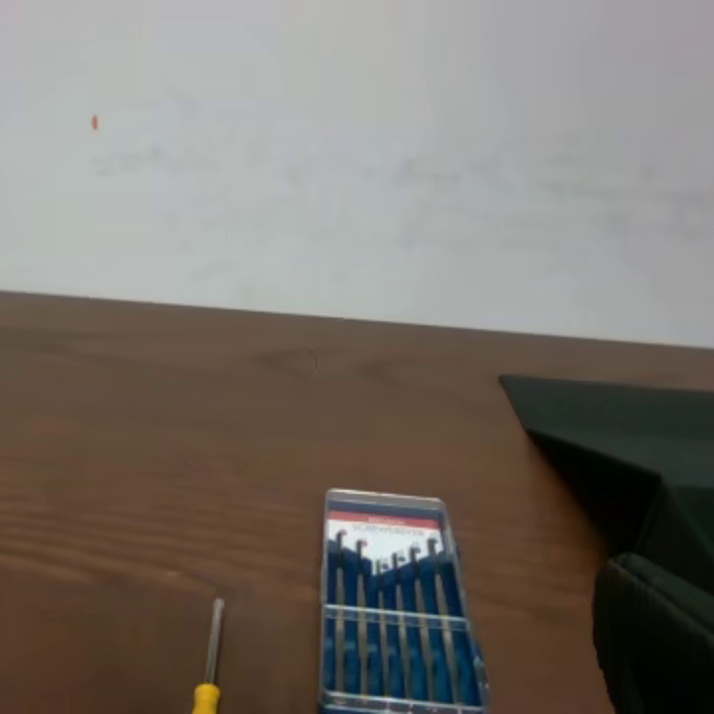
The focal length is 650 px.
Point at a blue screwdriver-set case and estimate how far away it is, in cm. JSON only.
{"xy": [401, 655], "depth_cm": 28.0}
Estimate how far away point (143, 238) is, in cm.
61.0
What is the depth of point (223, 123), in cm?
55.6
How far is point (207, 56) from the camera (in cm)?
53.3
